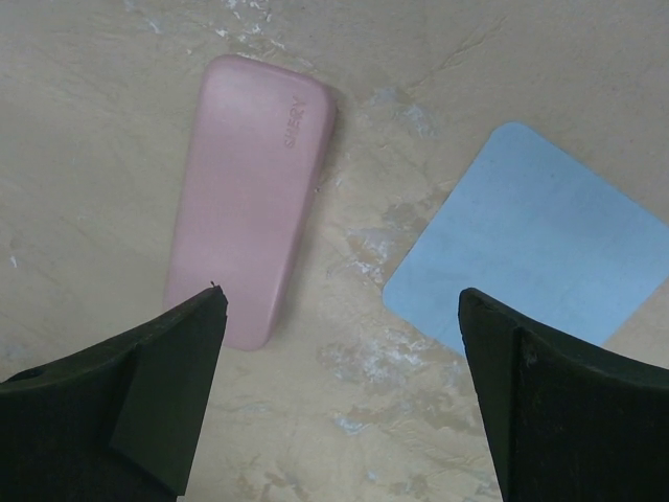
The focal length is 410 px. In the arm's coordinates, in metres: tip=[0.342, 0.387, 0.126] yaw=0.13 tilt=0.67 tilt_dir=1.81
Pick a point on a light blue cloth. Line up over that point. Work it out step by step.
Light blue cloth: pixel (533, 230)
Spot straight below the gripper: (354, 241)
Error right in the picture ~ 0.108 m
Error up in the picture ~ 0.008 m
Picture right, in the arm's axes = (cos(yaw), sin(yaw)) = (cos(0.13), sin(0.13)) = (0.992, 0.130)
Picture up, in the arm's axes = (-sin(yaw), cos(yaw)) = (-0.130, 0.992)
Move = error right * picture right + error up * picture up = 0.108 * (0.992, 0.130) + 0.008 * (-0.130, 0.992) = (0.106, 0.022) m
Goal = tip + move = (0.342, 0.387) + (0.106, 0.022) = (0.448, 0.409) m
Distance to move = sqrt(0.106**2 + 0.022**2) = 0.108 m
Lined up to begin with (within 0.02 m)? 0.108 >= 0.02, so no
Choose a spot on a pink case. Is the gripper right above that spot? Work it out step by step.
Pink case: pixel (266, 117)
Spot straight below the gripper: (354, 241)
Error right in the picture ~ -0.044 m
Error up in the picture ~ 0.071 m
Picture right, in the arm's axes = (cos(yaw), sin(yaw)) = (cos(0.13), sin(0.13)) = (0.992, 0.130)
Picture up, in the arm's axes = (-sin(yaw), cos(yaw)) = (-0.130, 0.992)
Move = error right * picture right + error up * picture up = -0.044 * (0.992, 0.130) + 0.071 * (-0.130, 0.992) = (-0.053, 0.065) m
Goal = tip + move = (0.342, 0.387) + (-0.053, 0.065) = (0.289, 0.452) m
Distance to move = sqrt((-0.053)**2 + 0.065**2) = 0.084 m
Lined up (within 0.02 m)? 0.084 >= 0.02, so no
